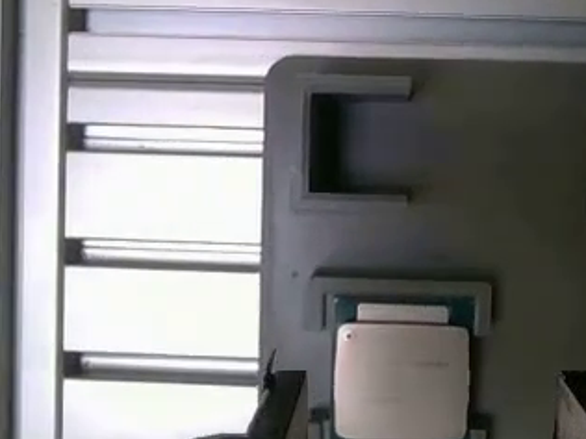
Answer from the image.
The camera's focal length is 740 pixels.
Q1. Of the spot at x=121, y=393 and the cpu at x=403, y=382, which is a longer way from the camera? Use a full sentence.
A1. Depth comparison of the spot at x=121, y=393 and the cpu at x=403, y=382: the farther is the spot at x=121, y=393.

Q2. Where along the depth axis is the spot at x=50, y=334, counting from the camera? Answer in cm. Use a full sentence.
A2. The spot at x=50, y=334 appears at a camera distance of 26.7 cm.

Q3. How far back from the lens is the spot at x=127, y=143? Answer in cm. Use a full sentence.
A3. Measured from the camera, the spot at x=127, y=143 is 25.8 cm away.

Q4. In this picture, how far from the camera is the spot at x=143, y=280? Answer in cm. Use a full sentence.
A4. The distance from the camera to the spot at x=143, y=280 is 26.1 cm.

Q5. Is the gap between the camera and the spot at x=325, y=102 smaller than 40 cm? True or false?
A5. True

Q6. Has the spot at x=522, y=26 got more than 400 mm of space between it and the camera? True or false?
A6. False

